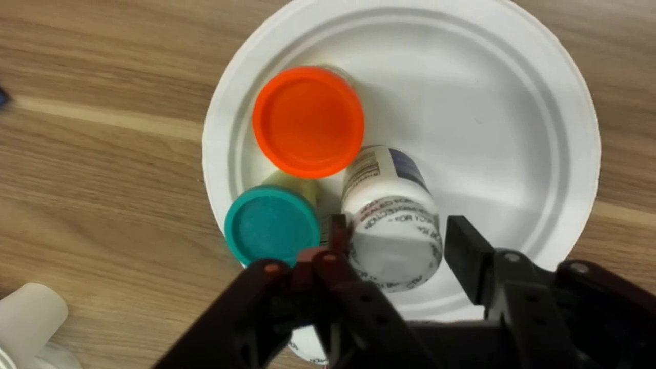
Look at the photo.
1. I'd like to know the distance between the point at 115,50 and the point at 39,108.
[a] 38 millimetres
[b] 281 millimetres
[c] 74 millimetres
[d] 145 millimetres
c
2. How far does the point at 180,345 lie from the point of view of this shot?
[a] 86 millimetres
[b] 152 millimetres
a
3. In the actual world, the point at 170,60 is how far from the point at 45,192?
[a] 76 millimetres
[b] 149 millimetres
b
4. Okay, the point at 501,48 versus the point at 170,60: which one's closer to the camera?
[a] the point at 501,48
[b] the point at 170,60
a
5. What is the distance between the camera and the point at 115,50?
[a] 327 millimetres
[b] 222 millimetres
b
